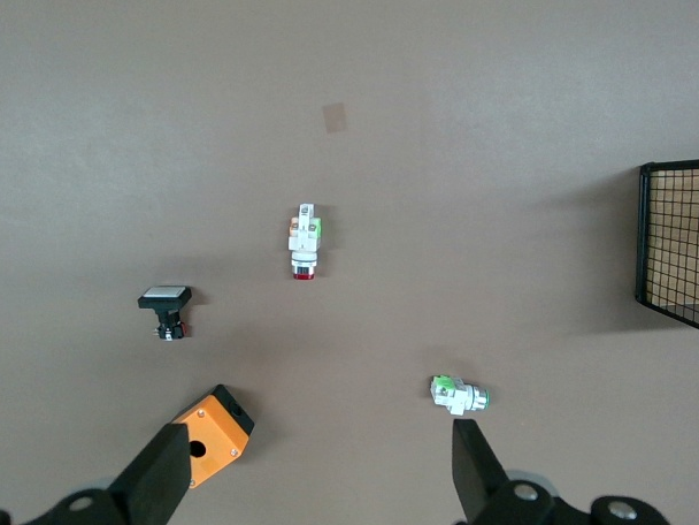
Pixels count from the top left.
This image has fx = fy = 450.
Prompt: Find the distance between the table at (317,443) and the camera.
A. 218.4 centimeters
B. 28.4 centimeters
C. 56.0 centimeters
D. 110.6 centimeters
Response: C

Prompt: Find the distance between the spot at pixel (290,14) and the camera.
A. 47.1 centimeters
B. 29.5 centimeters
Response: A

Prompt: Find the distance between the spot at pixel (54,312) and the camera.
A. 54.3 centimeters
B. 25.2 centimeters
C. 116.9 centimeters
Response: A

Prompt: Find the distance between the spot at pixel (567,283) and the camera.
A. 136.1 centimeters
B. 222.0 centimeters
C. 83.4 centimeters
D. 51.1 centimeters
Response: D

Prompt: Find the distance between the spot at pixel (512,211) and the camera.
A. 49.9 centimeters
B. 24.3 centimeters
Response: A

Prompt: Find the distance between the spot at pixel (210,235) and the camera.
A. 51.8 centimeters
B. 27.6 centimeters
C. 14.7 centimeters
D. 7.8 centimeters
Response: A

